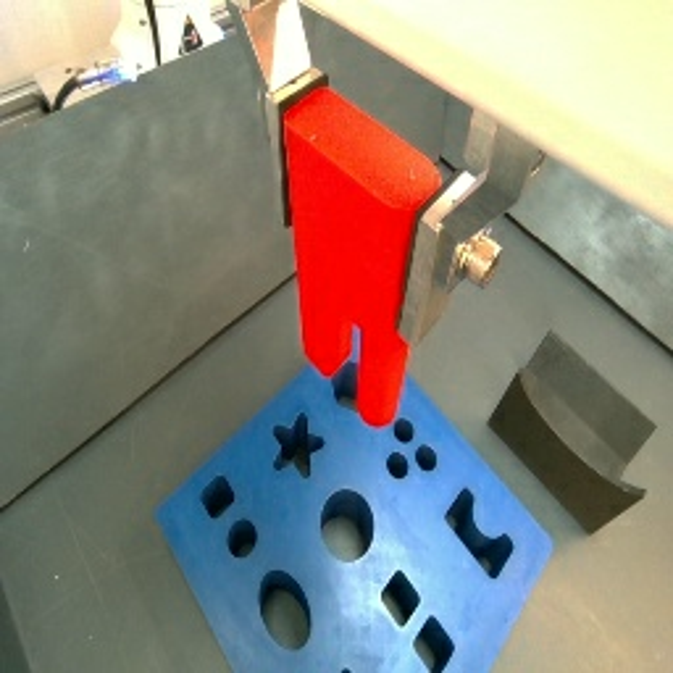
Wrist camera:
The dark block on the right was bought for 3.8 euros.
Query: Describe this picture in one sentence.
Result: A gripper holds a red two-pronged piece above a blue board with variously shaped holes, with a dark grey block lying nearby on a grey surface.
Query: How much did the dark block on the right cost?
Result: 3.8 euros
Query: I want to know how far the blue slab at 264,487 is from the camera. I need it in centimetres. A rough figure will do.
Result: 34
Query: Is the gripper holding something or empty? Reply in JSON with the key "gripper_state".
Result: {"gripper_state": "holding something"}
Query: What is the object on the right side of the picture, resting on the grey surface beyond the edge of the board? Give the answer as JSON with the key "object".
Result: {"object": "dark grey block with a curved cut-out"}
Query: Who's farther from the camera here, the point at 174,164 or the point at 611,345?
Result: point at 611,345
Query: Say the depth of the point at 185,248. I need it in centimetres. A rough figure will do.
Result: 43
